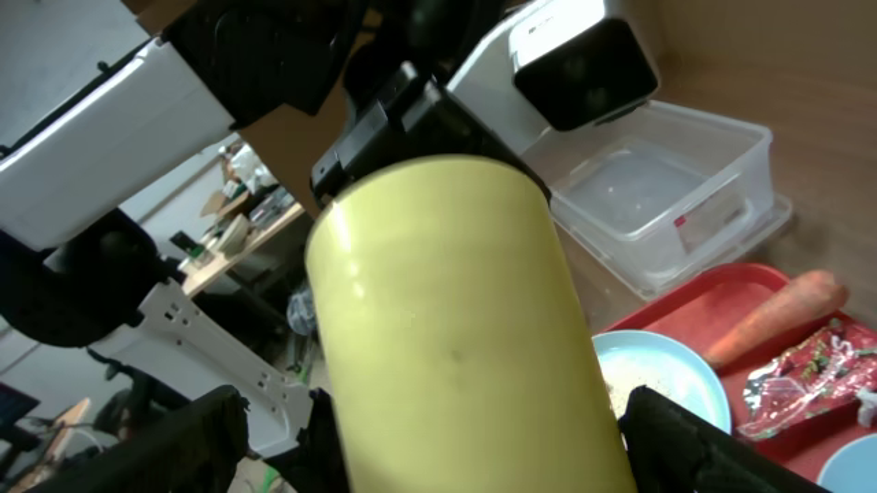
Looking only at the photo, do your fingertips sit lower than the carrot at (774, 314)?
yes
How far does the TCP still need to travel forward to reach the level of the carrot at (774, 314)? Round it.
about 10 in
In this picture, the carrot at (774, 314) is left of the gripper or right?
right
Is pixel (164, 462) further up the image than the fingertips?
no
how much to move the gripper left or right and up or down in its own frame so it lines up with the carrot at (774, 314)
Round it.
12 in to the right and 6 in down
